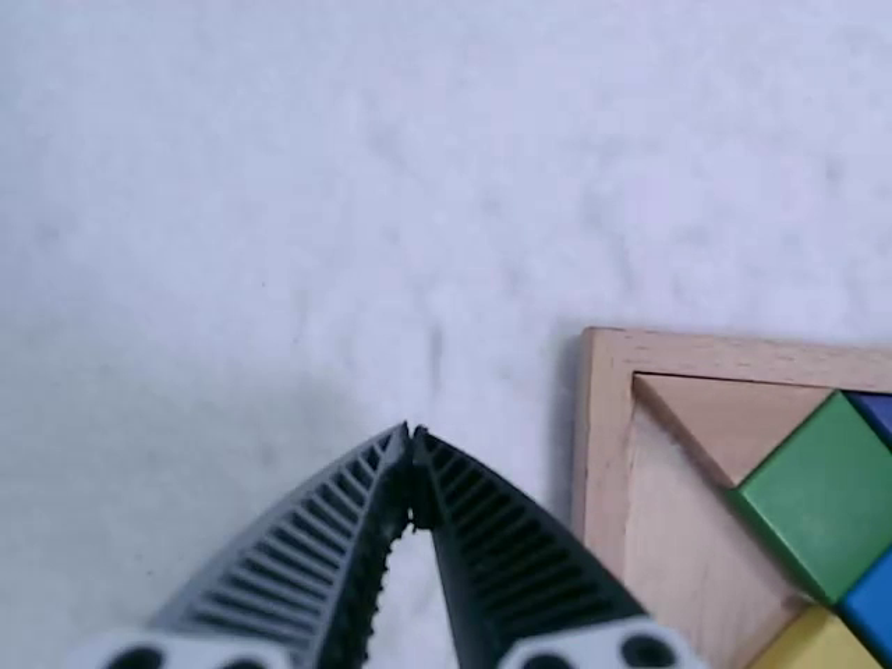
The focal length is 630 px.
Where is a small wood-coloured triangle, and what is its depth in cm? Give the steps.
Pixel: (726, 418)
Edge pixels: (725, 485), (733, 381)
Size in pixels = sqrt((733 - 725)^2 + (485 - 381)^2) = 104 px
True size: about 2.3 cm
Depth = focal length * true size / size in pixels = 630 * 2.3 / 104 = 13.9 cm
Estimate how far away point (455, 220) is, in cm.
14.8
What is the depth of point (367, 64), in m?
0.149
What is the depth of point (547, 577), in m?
0.087
